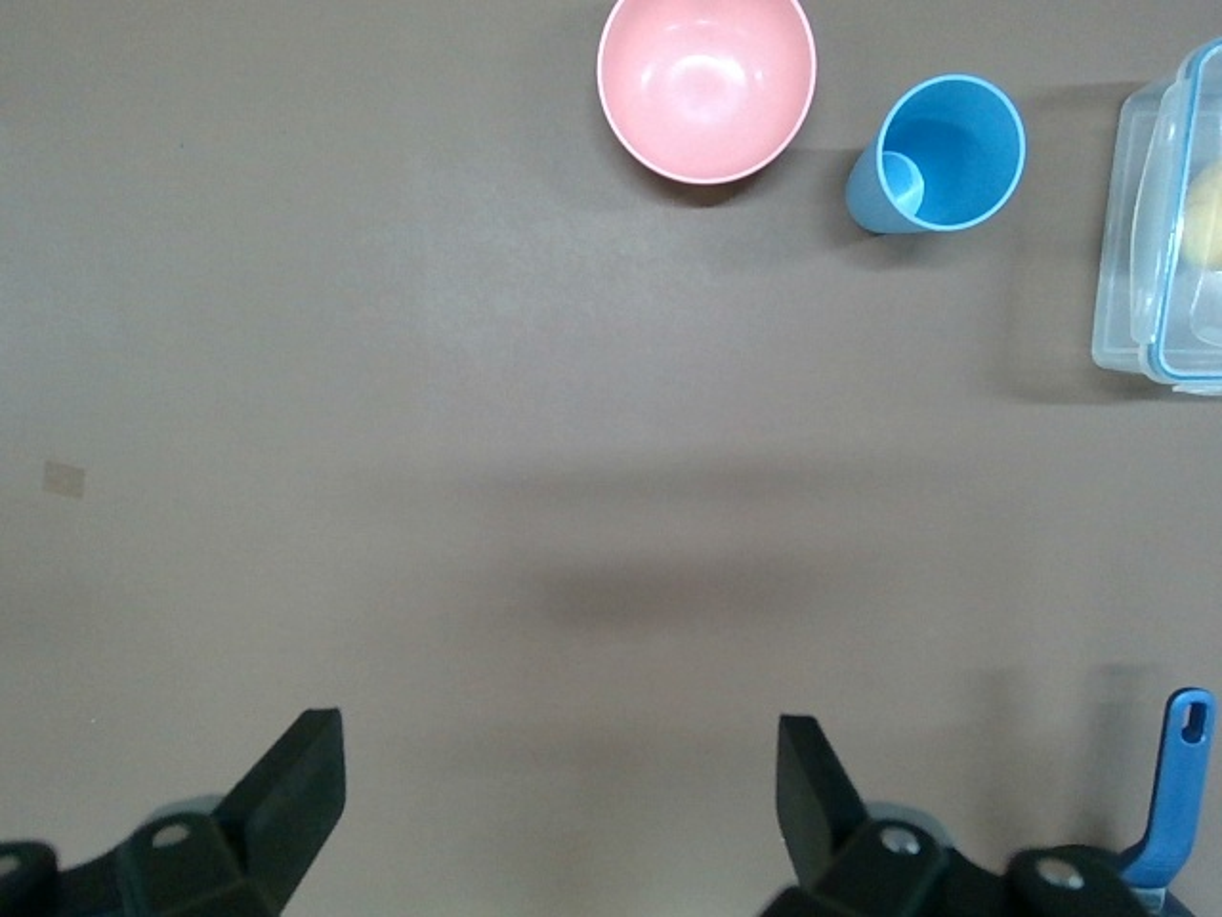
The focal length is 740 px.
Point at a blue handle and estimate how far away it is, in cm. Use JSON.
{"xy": [1152, 864], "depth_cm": 50.8}
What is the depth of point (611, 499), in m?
0.55
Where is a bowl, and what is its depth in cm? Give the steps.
Pixel: (707, 81)
Edges: (600, 91), (812, 91)
Size in the image = 812 − 600 = 212 px
Physical size ≈ 13.3 cm
Distance from the camera = focal length × physical size ÷ size in the image = 740 × 13.3 ÷ 212 = 46.4 cm
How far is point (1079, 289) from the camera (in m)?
0.53
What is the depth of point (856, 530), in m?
0.55
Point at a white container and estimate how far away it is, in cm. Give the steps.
Pixel: (1159, 268)
Edges: (1157, 83), (1157, 381)
Size in the image = 381 − 83 = 298 px
Physical size ≈ 19.9 cm
Distance from the camera = focal length × physical size ÷ size in the image = 740 × 19.9 ÷ 298 = 49.4 cm
